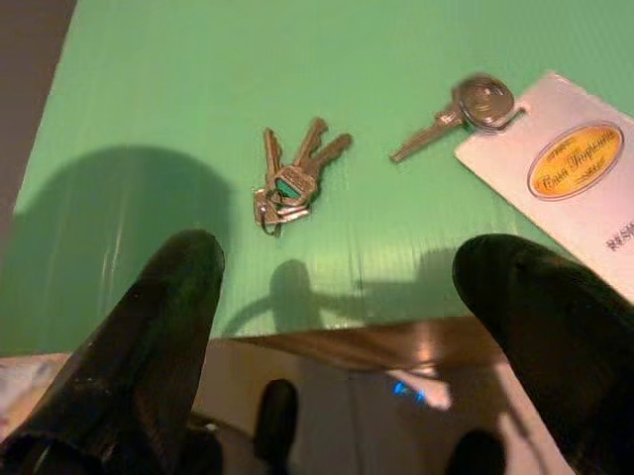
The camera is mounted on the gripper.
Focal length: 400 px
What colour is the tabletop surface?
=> Green
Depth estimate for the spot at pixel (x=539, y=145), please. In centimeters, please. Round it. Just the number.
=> 16
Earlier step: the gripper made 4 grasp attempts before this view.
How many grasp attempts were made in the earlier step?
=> 4 attempts
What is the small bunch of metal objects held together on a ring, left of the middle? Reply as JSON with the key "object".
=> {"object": "bunch of keys"}
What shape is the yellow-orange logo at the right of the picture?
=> Oval
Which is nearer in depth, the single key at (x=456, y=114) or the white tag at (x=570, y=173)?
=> white tag
